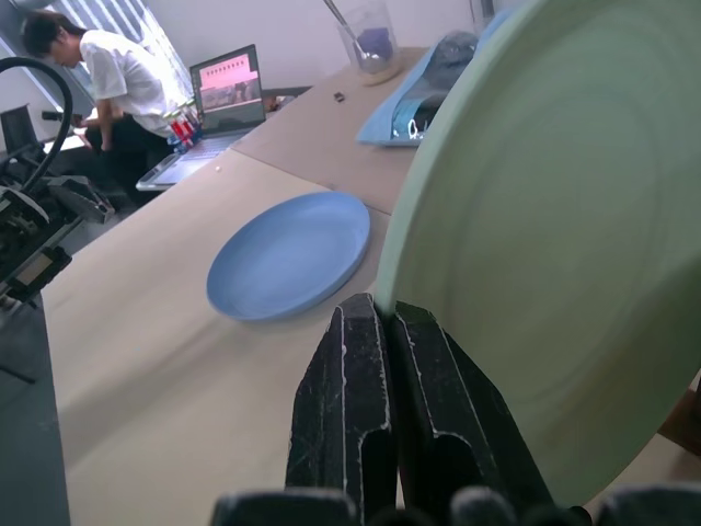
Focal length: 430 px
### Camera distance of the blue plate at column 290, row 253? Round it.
About 48 cm.

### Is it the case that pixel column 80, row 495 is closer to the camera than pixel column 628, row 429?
No.

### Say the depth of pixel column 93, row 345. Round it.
About 50 cm.

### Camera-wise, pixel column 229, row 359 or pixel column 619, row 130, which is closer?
Pixel column 619, row 130.

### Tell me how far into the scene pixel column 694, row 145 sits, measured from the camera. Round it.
About 14 cm.

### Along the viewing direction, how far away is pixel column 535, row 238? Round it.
About 12 cm.

